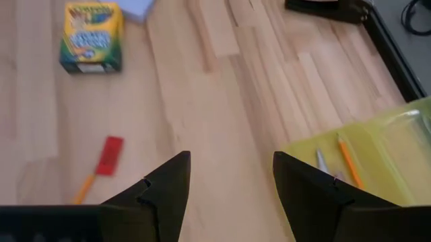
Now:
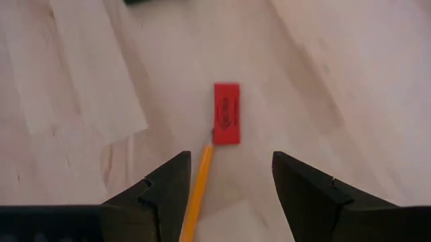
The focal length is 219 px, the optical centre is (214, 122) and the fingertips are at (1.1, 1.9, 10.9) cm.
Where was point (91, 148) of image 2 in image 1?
[15, 163]
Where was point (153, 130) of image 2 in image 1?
[60, 158]
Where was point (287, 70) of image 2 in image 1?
[155, 136]
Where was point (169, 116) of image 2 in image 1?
[73, 151]
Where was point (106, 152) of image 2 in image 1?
[24, 167]
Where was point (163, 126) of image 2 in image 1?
[68, 157]
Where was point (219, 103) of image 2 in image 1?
[106, 148]
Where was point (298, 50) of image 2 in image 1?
[167, 124]
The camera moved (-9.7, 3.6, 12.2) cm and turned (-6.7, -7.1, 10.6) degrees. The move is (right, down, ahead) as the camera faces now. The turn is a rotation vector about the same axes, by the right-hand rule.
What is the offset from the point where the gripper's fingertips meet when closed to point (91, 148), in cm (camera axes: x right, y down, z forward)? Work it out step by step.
In image 1: (15, 163)
Lens distortion: small
Without the rotation = (15, 163) rotated by (6.7, 7.1, -10.6) degrees = (70, 164)
Parallax in x = 70 - 91 = -21 px
Pixels from centre = 70 - 214 = -144 px
Depth = (focal length * move right - pixels from centre * move ahead) / parallax = (219 * (-9.7) - (-144) * 12.2) / (-21) = (-2124.3 - (-1756.8)) / (-21) = -367.5 / (-21) = 17.5 cm
Right of the camera = (x - centre x) * depth / focal length = (91 - 214) * 17.5 / 219 = -9.8 cm
Down from the camera = (y - centre y) * depth / focal length = (148 - 122) * 17.5 / 219 = 2.1 cm
From the fingertips = (right, down, depth) - fingertips = (-9.8, 2.1, 17.5) - (1.1, 1.9, 10.9) = (-10.9, 0.2, 6.6) cm
Between the fingers? no
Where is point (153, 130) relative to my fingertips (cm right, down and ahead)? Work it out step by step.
In image 1: (60, 158)
Lens distortion: small
Without the rotation = (60, 158) rotated by (6.7, 7.1, -10.6) degrees = (106, 153)
Parallax in x = 106 - 153 = -47 px
Pixels from centre = 106 - 214 = -108 px
Depth = (focal length * move right - pixels from centre * move ahead) / parallax = (219 * (-9.7) - (-108) * 12.2) / (-47) = (-2124.3 - (-1317.6)) / (-47) = -806.7 / (-47) = 17.2 cm
Right of the camera = (x - centre x) * depth / focal length = (153 - 214) * 17.2 / 219 = -4.8 cm
Down from the camera = (y - centre y) * depth / focal length = (130 - 122) * 17.2 / 219 = 0.6 cm
From the fingertips = (right, down, depth) - fingertips = (-4.8, 0.6, 17.2) - (1.1, 1.9, 10.9) = (-5.9, -1.3, 6.3) cm
Between the fingers? no
